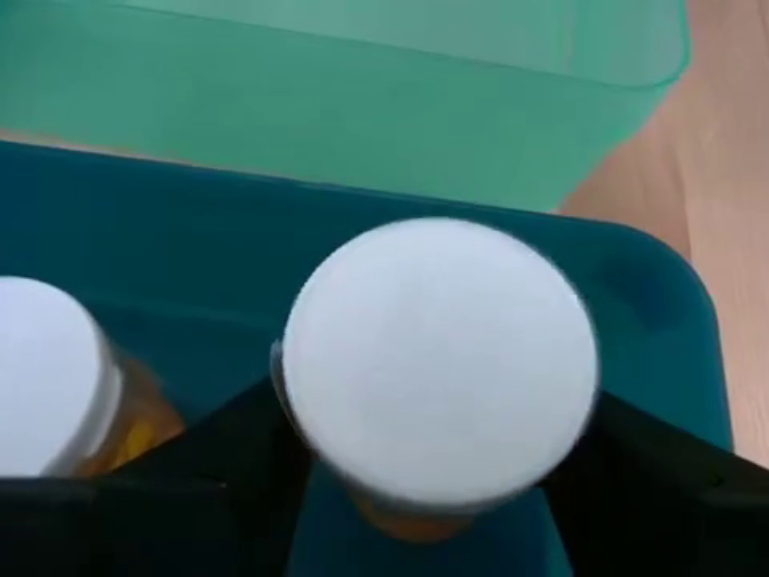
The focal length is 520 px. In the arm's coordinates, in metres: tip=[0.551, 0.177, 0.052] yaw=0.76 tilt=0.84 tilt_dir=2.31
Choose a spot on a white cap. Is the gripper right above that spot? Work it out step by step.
White cap: pixel (436, 361)
Spot straight below the gripper: (424, 385)
Error right in the image ≈ -0.003 m
Error up in the image ≈ -0.010 m (measured parallel to the ground, though from here the point appears above the landing spot)
Image right, in the arm's axes = (cos(yaw), sin(yaw)) = (cos(0.76), sin(0.76)) = (0.725, 0.689)
Image up, in the arm's axes = (-sin(yaw), cos(yaw)) = (-0.689, 0.725)
Move = error right × image right + error up × image up = -0.003 × (0.725, 0.689) + (-0.010) × (-0.689, 0.725) = (0.005, -0.009) m
Target = tip + move = (0.551, 0.177) + (0.005, -0.009) = (0.556, 0.168) m
Distance to move = √(0.005² + (-0.009)²) = 0.010 m
Lined up (within 0.02 m)? 0.010 < 0.02, so yes
